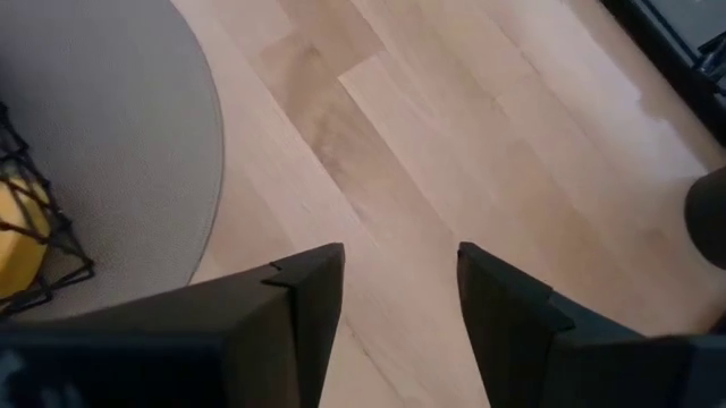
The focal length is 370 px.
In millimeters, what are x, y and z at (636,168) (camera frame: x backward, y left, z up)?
(-290, -217, 28)

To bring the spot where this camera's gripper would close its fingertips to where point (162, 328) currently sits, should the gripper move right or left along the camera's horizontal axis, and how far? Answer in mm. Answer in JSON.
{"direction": "left", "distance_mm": 34}

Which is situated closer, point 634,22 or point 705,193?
point 705,193

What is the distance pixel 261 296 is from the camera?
61mm

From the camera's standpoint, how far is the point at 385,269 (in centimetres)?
24.6

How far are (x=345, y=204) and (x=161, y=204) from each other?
0.119 meters

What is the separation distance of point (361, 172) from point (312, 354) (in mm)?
192

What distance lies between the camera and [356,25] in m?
0.283

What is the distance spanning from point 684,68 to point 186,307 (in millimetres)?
399

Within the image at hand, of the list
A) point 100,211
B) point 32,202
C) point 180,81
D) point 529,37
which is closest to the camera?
point 32,202

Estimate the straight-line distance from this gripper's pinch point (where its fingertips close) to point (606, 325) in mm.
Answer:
56

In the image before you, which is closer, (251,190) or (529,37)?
(251,190)

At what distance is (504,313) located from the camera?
3.00 inches

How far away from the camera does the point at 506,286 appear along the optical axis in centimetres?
7.8

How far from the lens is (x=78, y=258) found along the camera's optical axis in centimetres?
22.1

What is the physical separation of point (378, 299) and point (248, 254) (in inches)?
3.49

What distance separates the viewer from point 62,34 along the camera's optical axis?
25.2 cm

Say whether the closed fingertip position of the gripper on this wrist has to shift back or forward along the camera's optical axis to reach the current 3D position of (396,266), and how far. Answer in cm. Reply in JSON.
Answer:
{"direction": "forward", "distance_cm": 13.8}

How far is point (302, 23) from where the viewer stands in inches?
10.93

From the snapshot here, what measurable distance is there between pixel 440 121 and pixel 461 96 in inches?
1.09

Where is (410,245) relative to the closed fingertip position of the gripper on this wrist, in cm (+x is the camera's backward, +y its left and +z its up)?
(-14.2, -2.1, -1.0)

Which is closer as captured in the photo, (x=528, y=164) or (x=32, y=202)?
(x=32, y=202)

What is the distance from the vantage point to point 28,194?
18.2cm

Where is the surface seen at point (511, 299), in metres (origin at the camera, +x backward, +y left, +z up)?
(-0.074, -0.030, -0.019)

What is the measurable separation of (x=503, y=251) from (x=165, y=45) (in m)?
0.280

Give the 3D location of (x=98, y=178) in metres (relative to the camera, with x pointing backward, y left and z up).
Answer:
(-0.234, 0.170, 0.016)

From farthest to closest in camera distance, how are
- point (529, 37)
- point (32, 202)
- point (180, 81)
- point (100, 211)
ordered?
point (529, 37) > point (180, 81) > point (100, 211) > point (32, 202)
